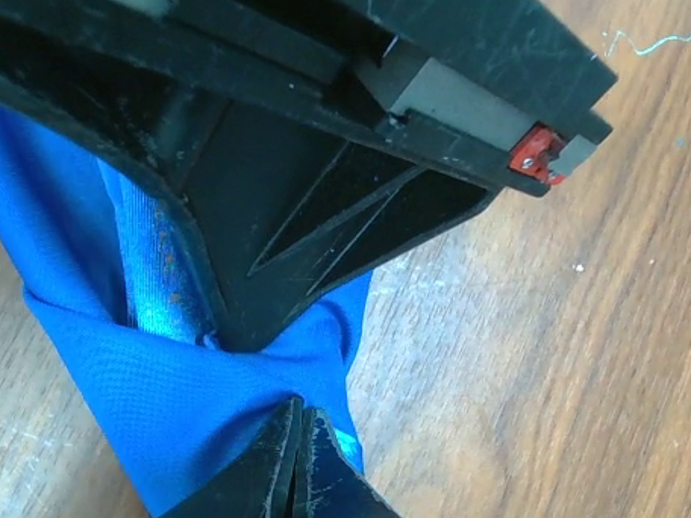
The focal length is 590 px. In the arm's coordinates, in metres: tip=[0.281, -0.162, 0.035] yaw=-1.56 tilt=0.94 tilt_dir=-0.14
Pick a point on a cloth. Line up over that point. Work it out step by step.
Cloth: at (179, 405)
Spot straight below the gripper: (289, 413)
Error right in the image ≈ -0.030 m
Error up in the image ≈ 0.004 m
Image right, in the arm's axes = (cos(yaw), sin(yaw)) = (cos(-1.56), sin(-1.56)) = (0.011, -1.000)
Image up, in the arm's axes = (-sin(yaw), cos(yaw)) = (1.000, 0.011)
Move = error right · image right + error up · image up = -0.030 · (0.011, -1.000) + 0.004 · (1.000, 0.011) = (0.004, 0.030) m
New position = tip + move = (0.281, -0.162) + (0.004, 0.030) = (0.285, -0.132) m
Distance to move = √(0.004² + 0.030²) = 0.030 m
Lined up before the move (within 0.02 m)? 0.030 ≥ 0.02, so no
